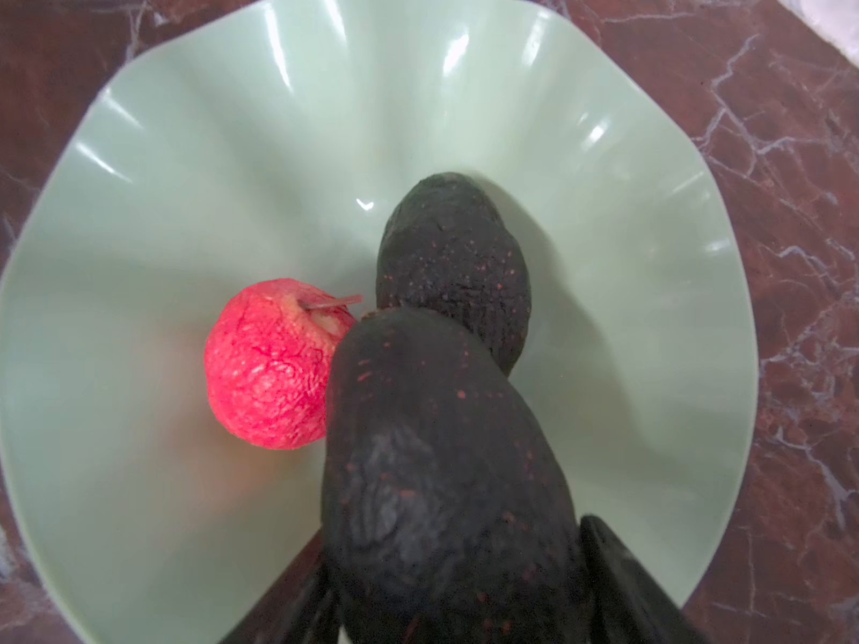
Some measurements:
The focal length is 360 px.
[INFO] the fruit bowl at 248,151 side-to-side offset relative to the gripper: left: 7.8 centimetres
[INFO] forward distance from the fingertips along the tool axis to the fruit bowl at 248,151: 9.0 centimetres
[INFO] Up or down in image to aim the gripper at the fruit bowl at 248,151: up
